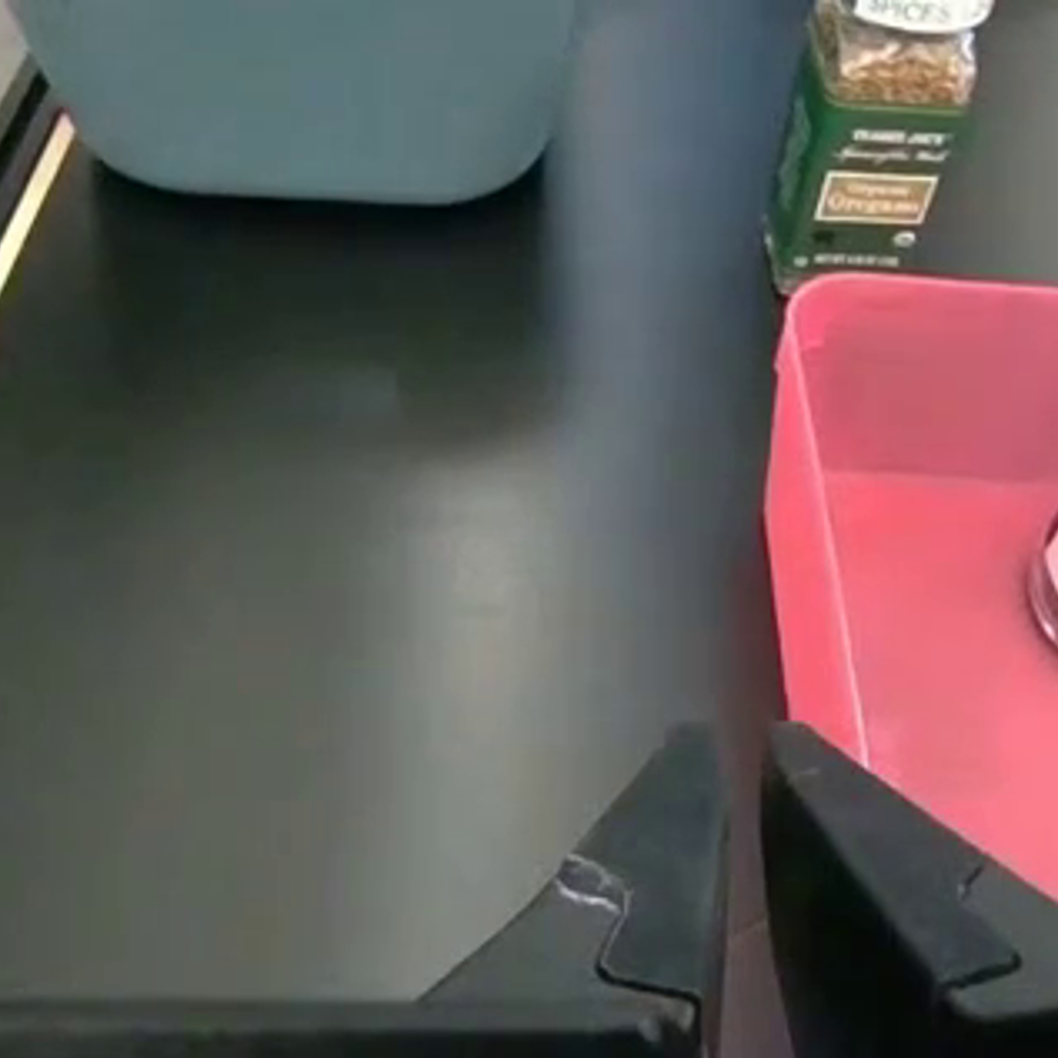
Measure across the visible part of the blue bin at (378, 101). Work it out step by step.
True size ≈ 14.6 cm
Edges: (65, 101), (559, 101)
Size in pixels = 559 − 65 = 494 px
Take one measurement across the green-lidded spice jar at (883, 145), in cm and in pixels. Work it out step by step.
True size ≈ 4.7 cm
Edges: (790, 126), (947, 159)
Size in pixels = √((947 − 790)² + (159 − 126)²) = 160 px
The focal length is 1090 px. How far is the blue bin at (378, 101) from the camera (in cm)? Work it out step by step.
Depth = focal length × true size / size in pixels = 1090 × 14.6 / 494 = 32.2 cm
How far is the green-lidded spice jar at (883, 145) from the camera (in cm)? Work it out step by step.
Depth = focal length × true size / size in pixels = 1090 × 4.7 / 160 = 32.0 cm
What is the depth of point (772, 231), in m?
0.360
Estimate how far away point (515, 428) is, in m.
0.317
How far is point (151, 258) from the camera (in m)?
0.338
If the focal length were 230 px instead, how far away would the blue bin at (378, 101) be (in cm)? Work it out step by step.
Depth = focal length × true size / size in pixels = 230 × 14.6 / 494 = 6.8 cm
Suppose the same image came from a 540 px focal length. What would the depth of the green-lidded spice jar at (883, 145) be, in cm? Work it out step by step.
Depth = focal length × true size / size in pixels = 540 × 4.7 / 160 = 15.9 cm
